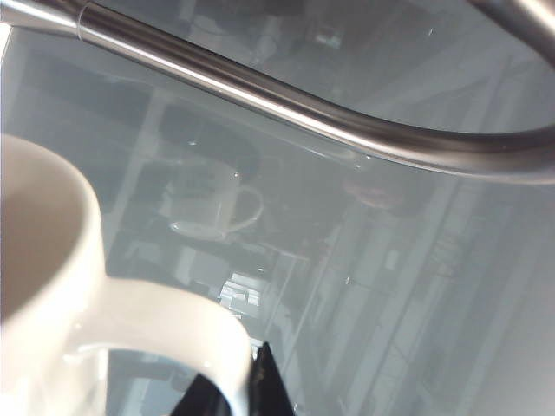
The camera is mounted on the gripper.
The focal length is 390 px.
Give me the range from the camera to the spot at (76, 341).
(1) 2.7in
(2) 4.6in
(1)
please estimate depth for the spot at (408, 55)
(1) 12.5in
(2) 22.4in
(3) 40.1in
(1)
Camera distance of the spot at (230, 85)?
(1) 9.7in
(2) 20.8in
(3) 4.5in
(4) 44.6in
(1)
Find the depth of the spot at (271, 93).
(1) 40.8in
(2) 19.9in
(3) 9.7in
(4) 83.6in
(3)
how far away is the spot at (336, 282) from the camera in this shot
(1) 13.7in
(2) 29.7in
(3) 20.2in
(1)
